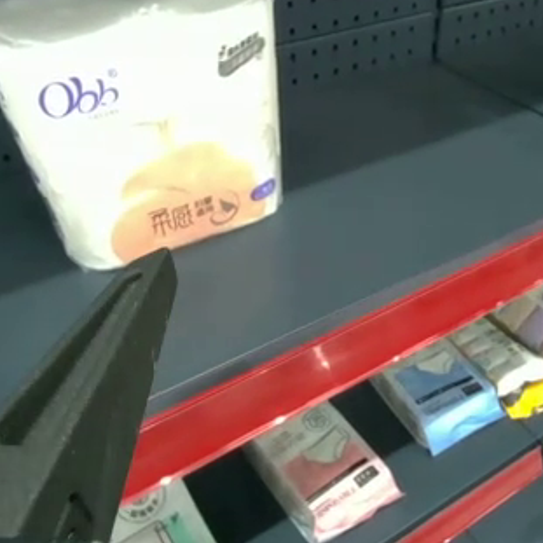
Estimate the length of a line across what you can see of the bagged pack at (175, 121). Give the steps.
Real span ≈ 16.1 cm
Edge pixels: (9, 121), (276, 121)
Span in the image = 276 - 9 = 267 px
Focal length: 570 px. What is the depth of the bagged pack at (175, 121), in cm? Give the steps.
Distance = focal length * real span / span in the image = 570 * 16.1 / 267 = 34.4 cm
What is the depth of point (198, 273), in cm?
39.7
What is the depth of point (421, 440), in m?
0.763
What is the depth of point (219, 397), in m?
0.337
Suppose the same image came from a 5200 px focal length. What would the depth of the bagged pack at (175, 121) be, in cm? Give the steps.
Distance = focal length * real span / span in the image = 5200 * 16.1 / 267 = 313.6 cm
